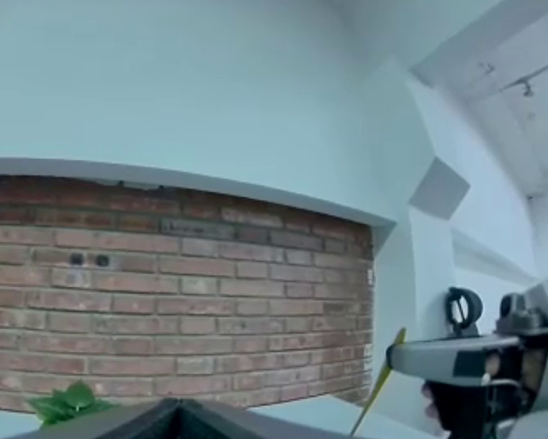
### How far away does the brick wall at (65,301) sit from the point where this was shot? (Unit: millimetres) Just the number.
465

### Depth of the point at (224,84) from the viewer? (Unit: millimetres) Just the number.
789

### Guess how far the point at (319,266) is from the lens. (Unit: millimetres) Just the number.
955

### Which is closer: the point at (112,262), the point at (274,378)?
point at (112,262)

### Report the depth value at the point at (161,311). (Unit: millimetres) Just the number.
599

